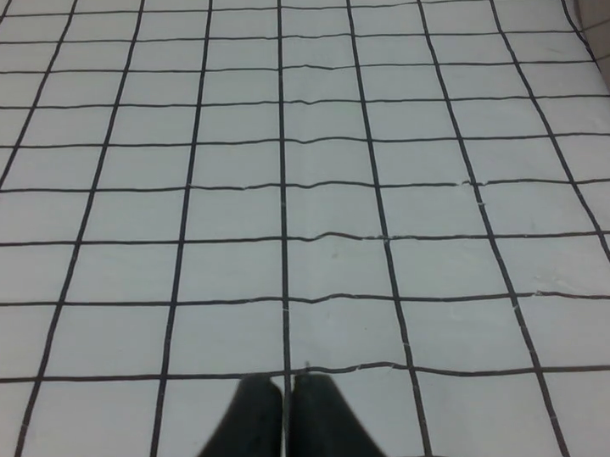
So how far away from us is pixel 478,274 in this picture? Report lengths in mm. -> 320
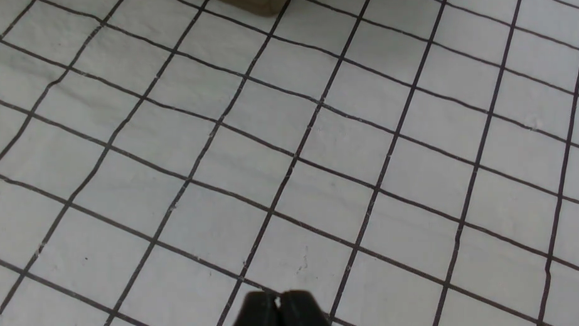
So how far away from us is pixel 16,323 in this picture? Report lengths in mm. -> 253
